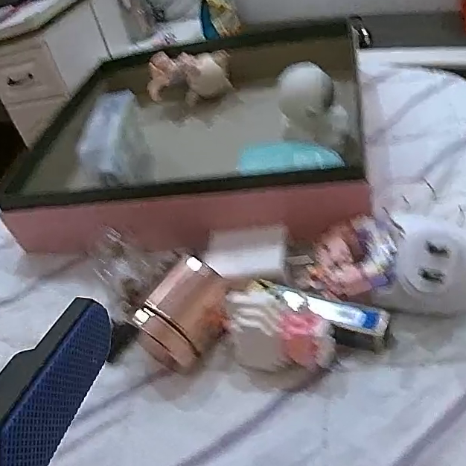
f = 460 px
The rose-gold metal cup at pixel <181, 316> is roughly 42 mm across.
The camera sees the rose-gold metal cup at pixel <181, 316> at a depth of 223 mm.
